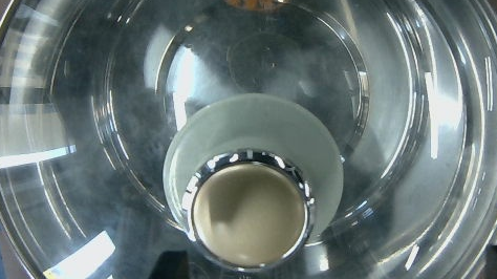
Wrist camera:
The sideways correction needed to align the end effector with the pot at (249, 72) is 42 millimeters left.
Looking down the gripper's axis, the fingertips are behind the pot by 139 millimeters.
To point straight at the pot, the robot's hand shifts in its camera picture up.
